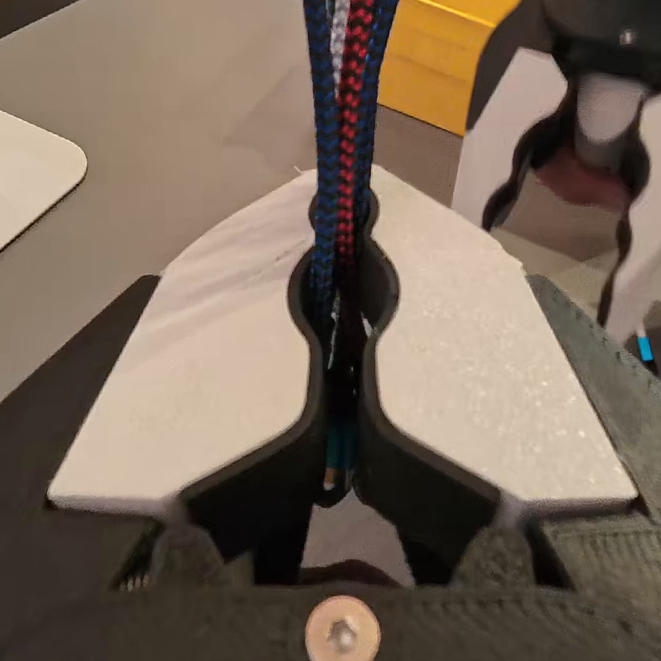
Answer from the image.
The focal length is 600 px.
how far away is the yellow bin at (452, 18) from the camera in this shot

37.5 centimetres, roughly.

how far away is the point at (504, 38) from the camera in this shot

21.6 centimetres, roughly.

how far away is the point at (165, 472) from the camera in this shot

7.0 centimetres, roughly.

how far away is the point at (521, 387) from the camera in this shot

7.7 centimetres, roughly.

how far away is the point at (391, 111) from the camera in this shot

46.3 centimetres, roughly.

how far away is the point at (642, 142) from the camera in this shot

19.4 centimetres, roughly.

